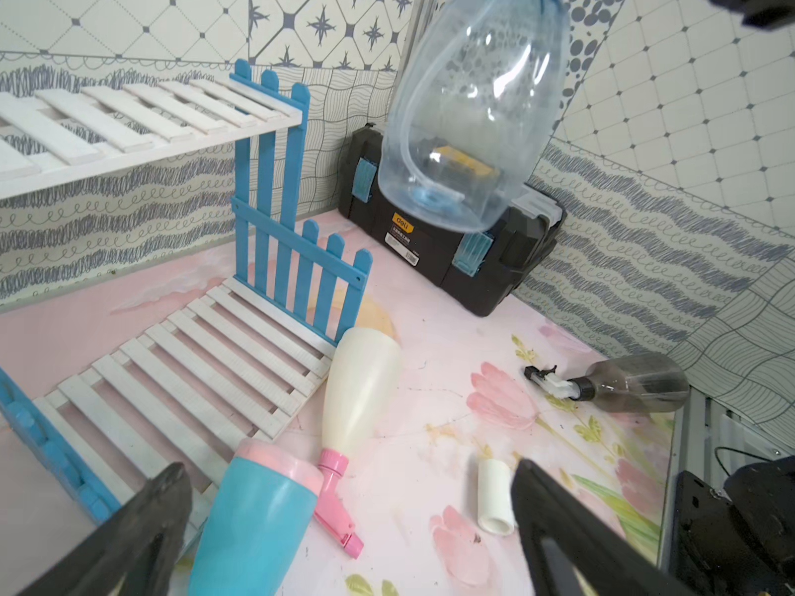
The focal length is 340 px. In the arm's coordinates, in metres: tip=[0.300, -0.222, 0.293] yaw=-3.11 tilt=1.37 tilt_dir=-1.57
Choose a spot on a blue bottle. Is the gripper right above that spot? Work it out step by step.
Blue bottle: at (251, 520)
Going straight down, the gripper lands: below the image
Gap right in the image ~ -0.045 m
Gap up in the image ~ 0.053 m
Image right, in the arm's axes = (cos(yaw), sin(yaw)) = (cos(-3.11), sin(-3.11)) = (-1.000, -0.032)
Image up, in the arm's axes = (-sin(yaw), cos(yaw)) = (0.032, -1.000)
Move = gap right * image right + gap up * image up = -0.045 * (-1.000, -0.032) + 0.053 * (0.032, -1.000) = (0.047, -0.052) m
New position = tip + move = (0.300, -0.222) + (0.047, -0.052) = (0.347, -0.274) m
Distance to move = sqrt(0.047**2 + (-0.052)**2) = 0.070 m
Lined up (within 0.02 m)? 0.070 >= 0.02, so no
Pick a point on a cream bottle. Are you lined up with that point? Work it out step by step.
Cream bottle: at (360, 381)
Going straight down, the gripper lands: below the image
Gap right in the image ~ 0.043 m
Gap up in the image ~ 0.190 m
Image right, in the arm's axes = (cos(yaw), sin(yaw)) = (cos(-3.11), sin(-3.11)) = (-1.000, -0.032)
Image up, in the arm's axes = (-sin(yaw), cos(yaw)) = (0.032, -1.000)
Move = gap right * image right + gap up * image up = 0.043 * (-1.000, -0.032) + 0.190 * (0.032, -1.000) = (-0.037, -0.191) m
New position = tip + move = (0.300, -0.222) + (-0.037, -0.191) = (0.263, -0.413) m
Distance to move = sqrt((-0.037)**2 + (-0.191)**2) = 0.195 m
Lined up (within 0.02 m)? 0.195 >= 0.02, so no
